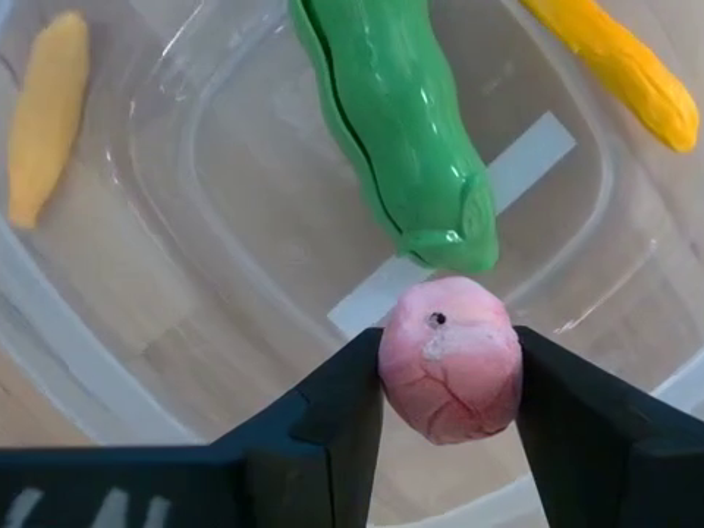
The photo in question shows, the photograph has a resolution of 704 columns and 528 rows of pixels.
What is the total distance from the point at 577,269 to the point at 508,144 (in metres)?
0.043

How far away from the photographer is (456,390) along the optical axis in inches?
3.29

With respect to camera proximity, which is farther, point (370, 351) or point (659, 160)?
point (659, 160)

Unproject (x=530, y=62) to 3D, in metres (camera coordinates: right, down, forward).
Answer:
(0.048, -0.055, 0.125)

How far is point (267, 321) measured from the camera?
0.153m

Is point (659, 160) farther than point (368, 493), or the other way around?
point (659, 160)

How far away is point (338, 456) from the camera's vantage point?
0.209ft

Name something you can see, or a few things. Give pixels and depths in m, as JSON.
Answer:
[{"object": "green pod", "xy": [396, 125], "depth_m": 0.105}, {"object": "yellow strip", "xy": [47, 119], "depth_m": 0.142}]

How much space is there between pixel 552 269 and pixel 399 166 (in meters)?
0.063

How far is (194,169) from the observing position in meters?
0.143

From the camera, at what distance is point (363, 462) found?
0.081 metres

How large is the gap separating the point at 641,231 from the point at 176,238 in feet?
0.455

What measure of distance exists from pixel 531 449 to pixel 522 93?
0.093m

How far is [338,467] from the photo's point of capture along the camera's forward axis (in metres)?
0.064

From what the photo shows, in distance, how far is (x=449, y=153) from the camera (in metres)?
0.106

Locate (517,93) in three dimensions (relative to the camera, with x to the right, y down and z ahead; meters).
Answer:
(0.046, -0.047, 0.127)

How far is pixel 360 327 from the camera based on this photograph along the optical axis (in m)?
0.150
